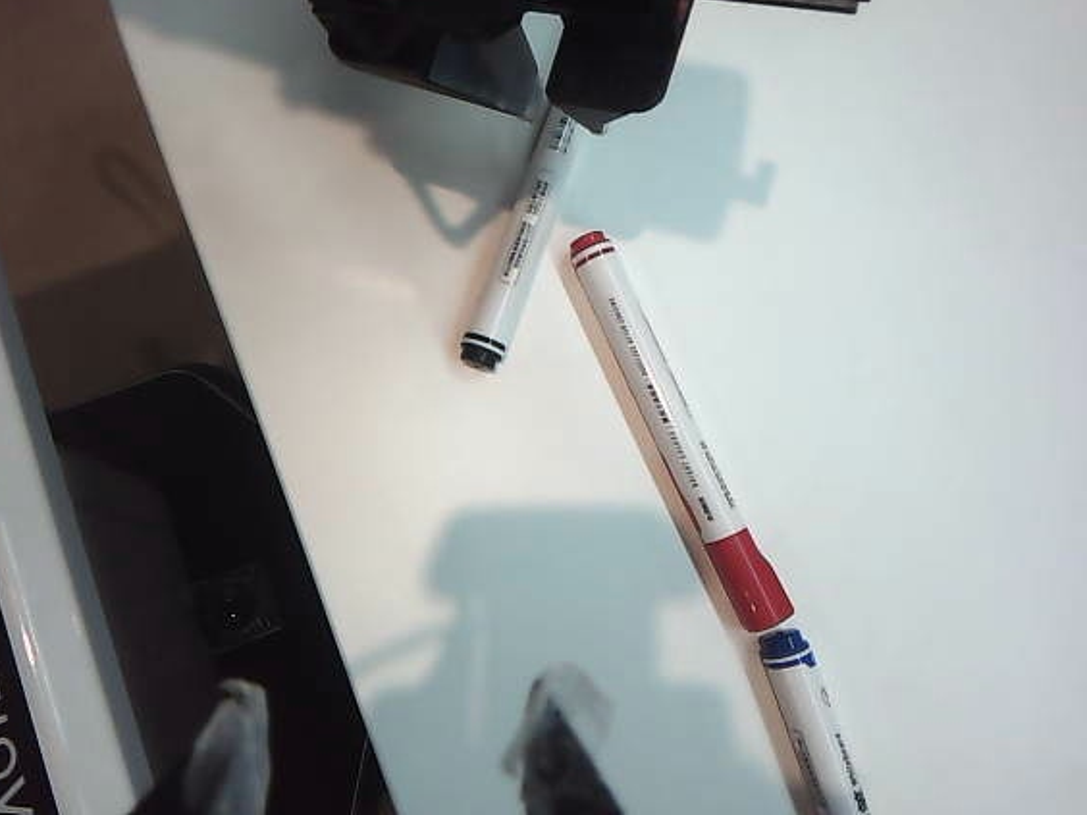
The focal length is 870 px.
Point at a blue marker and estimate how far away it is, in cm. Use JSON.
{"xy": [789, 661], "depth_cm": 28.2}
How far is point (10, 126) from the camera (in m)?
1.216
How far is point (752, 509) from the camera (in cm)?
30.4
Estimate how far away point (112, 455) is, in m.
0.949
